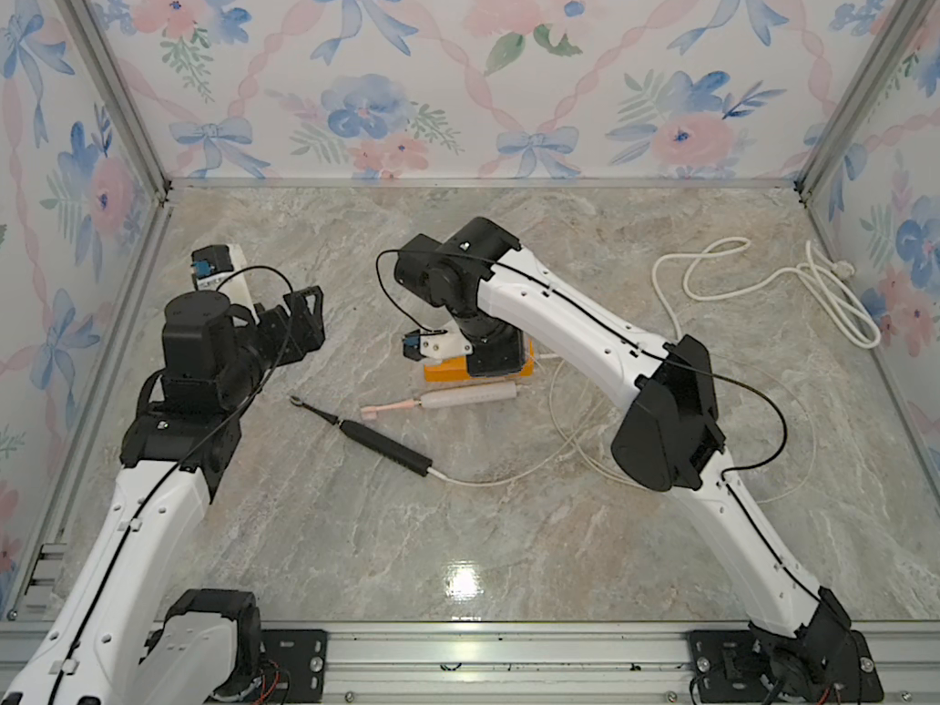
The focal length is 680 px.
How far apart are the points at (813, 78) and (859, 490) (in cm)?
63.1
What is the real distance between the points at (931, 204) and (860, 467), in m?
0.39
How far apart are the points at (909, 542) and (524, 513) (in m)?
0.48
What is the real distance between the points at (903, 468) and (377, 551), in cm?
70.0
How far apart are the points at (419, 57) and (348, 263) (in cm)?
34.9
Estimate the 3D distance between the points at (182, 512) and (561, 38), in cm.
84.1
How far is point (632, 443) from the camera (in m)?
0.60
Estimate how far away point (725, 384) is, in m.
0.98
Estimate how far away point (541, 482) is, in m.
0.89
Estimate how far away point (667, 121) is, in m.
1.16
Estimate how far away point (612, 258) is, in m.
1.14
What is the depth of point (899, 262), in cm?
103.3
